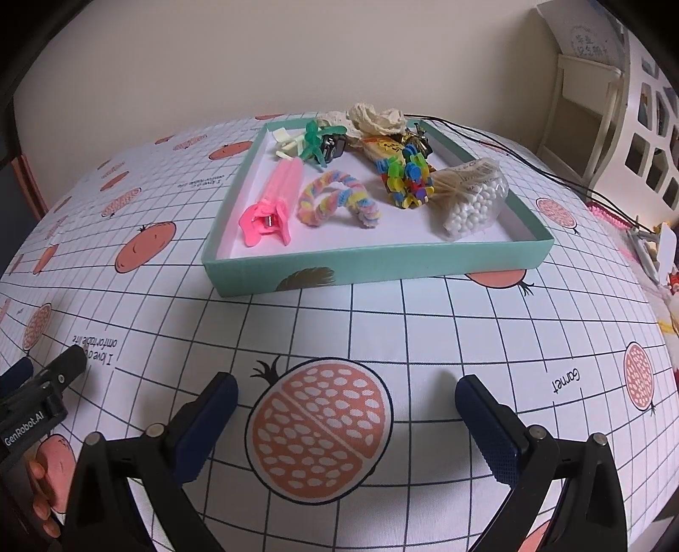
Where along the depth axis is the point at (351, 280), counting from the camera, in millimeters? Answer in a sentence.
Along the camera's viewing axis, the point at (351, 280) is 149 mm out.
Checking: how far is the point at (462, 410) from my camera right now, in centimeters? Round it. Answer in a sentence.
In this image, the depth of the point at (462, 410) is roughly 10 cm.
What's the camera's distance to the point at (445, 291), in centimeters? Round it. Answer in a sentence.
Relative to the camera, the point at (445, 291) sits at a depth of 15 cm.
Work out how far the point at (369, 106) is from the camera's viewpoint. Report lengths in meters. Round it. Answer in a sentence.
From the viewpoint of this photo, the point at (369, 106) is 0.23 m away.
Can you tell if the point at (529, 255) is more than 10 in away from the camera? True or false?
false
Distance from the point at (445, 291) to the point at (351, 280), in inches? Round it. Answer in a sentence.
The point at (351, 280) and the point at (445, 291) are 2 in apart.
